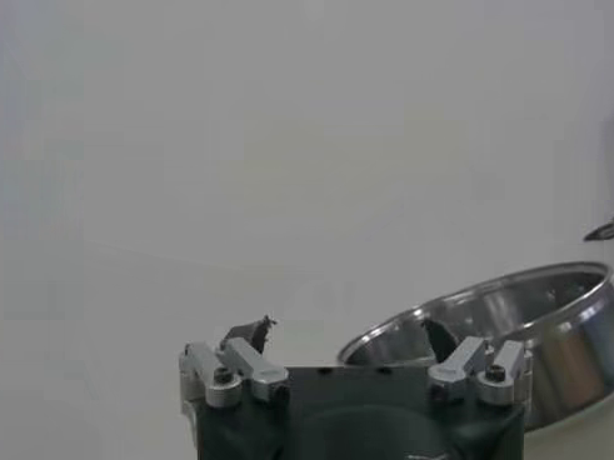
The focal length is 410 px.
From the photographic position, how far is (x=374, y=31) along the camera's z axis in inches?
33.07

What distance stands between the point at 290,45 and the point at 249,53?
0.269 ft

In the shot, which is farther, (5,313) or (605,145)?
(605,145)

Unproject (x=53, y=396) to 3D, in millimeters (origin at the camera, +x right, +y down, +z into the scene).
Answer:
(-399, 262, 656)

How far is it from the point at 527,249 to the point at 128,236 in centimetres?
79.2

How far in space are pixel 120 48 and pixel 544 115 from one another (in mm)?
893

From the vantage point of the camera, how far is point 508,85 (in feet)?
2.99

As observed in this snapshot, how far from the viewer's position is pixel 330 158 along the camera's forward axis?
792 millimetres

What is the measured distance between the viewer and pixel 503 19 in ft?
3.03

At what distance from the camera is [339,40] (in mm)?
819

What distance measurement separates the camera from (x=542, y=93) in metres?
0.93

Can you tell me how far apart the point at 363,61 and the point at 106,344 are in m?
0.70

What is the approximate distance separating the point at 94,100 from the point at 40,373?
44.9cm

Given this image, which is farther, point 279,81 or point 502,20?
point 502,20

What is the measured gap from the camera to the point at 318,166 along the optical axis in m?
0.79

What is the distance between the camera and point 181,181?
0.73m

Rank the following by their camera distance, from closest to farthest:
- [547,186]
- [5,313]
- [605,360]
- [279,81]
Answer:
[605,360]
[5,313]
[279,81]
[547,186]

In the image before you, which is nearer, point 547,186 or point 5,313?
point 5,313

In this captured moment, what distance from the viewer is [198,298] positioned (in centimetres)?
71.4

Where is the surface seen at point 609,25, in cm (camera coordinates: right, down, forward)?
(75.8, -51.1, 100.0)

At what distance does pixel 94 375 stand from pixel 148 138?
0.40 metres

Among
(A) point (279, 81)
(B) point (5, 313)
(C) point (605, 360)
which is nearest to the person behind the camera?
(C) point (605, 360)

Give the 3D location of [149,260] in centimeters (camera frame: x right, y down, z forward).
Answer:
(-26.5, 5.2, 70.5)
